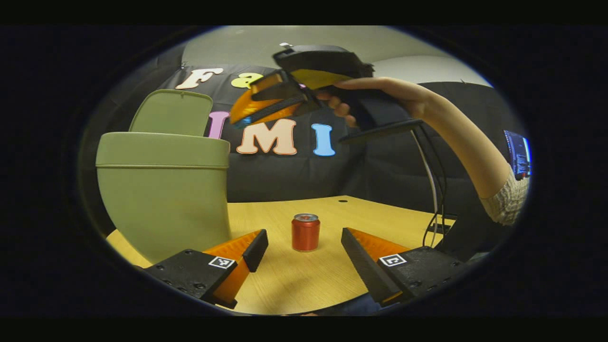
Operator: between the wooden desk at (308, 280) and the red pop can at (305, 232) which is further from camera
Robot: red pop can
Operator: Camera distance of point (279, 271) (metres)?
Robot: 0.21
Operator: Please tell me the depth of point (403, 239) as seen from the camera. Give it in metres.
Robot: 0.30
Operator: At what distance from the camera does point (189, 109) appear (metres)?
Robot: 0.24
Operator: From the camera, how far is point (343, 187) (metres)?
Robot: 0.98
Operator: Point (224, 87) is how far from the camera (metres)?
Robot: 0.68
